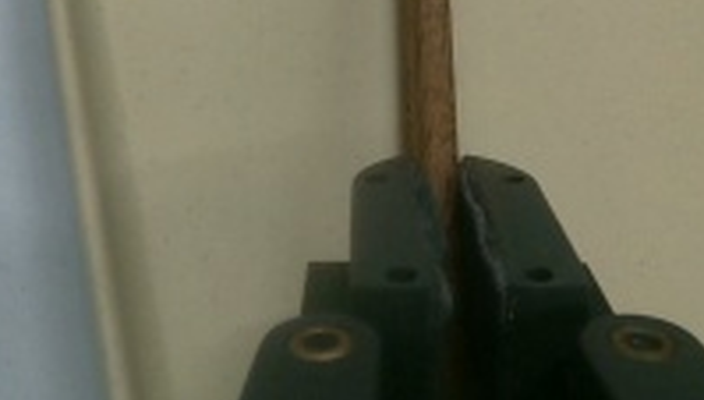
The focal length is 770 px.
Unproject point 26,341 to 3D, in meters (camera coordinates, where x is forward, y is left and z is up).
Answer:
(0.117, 0.049, -0.021)

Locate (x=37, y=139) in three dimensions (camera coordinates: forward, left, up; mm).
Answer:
(130, 53, 10)

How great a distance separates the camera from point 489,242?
0.086 metres

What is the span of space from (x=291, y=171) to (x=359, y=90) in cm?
2.4

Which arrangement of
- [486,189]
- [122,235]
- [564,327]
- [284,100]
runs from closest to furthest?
[564,327]
[486,189]
[122,235]
[284,100]

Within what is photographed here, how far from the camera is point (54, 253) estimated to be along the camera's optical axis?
124mm

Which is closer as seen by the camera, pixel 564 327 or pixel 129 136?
pixel 564 327

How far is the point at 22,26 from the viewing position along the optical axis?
0.138 m

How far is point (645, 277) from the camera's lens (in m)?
0.158

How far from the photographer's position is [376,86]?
154 mm

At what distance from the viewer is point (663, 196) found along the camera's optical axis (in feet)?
0.558

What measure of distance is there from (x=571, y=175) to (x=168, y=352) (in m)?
0.091

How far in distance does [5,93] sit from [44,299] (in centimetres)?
3.7

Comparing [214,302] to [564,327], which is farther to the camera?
[214,302]

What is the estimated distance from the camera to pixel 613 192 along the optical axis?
0.166 meters

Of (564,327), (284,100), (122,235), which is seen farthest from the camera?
(284,100)

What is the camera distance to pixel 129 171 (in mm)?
130

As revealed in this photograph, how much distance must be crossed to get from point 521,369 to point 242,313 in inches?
2.40

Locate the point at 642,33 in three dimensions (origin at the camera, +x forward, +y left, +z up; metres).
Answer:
(0.191, -0.073, 0.042)

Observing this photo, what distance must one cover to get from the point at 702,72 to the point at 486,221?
0.427ft

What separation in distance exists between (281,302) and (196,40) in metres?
0.053

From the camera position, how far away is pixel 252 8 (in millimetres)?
152

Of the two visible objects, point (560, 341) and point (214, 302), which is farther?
point (214, 302)
